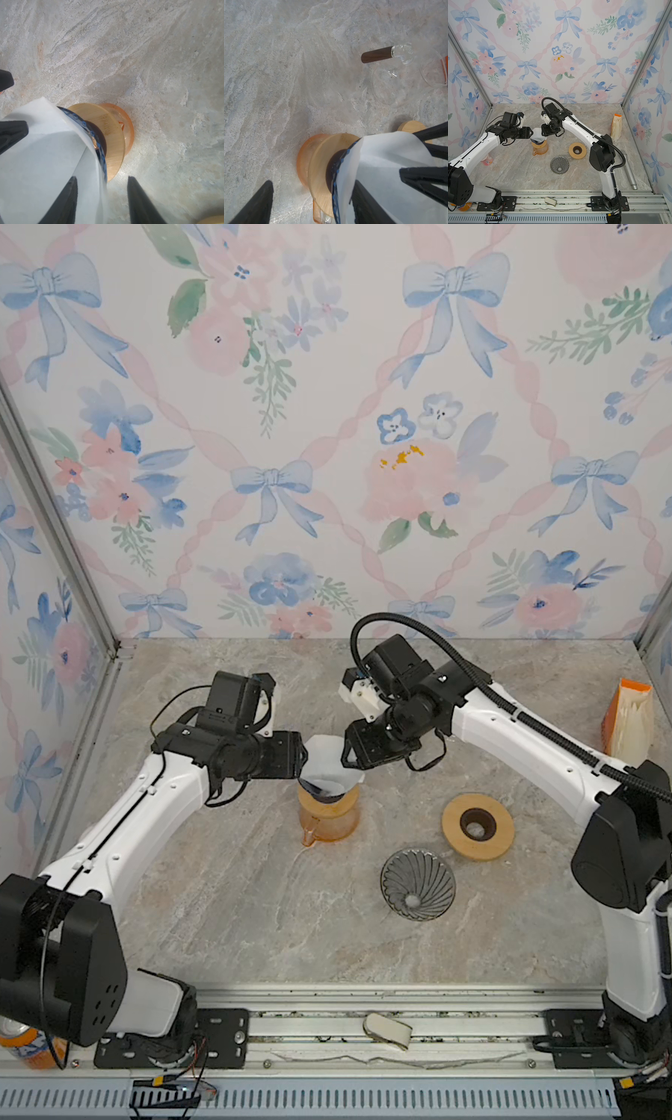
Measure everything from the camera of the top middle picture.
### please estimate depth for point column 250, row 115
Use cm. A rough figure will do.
approx. 20 centimeters

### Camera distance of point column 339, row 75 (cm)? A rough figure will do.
approx. 31 centimeters

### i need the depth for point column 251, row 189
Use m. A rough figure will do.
approx. 0.19 meters

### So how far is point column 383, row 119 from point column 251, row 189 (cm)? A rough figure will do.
approx. 33 centimeters

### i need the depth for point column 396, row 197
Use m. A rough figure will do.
approx. 0.14 meters

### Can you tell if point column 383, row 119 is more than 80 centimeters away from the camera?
nope

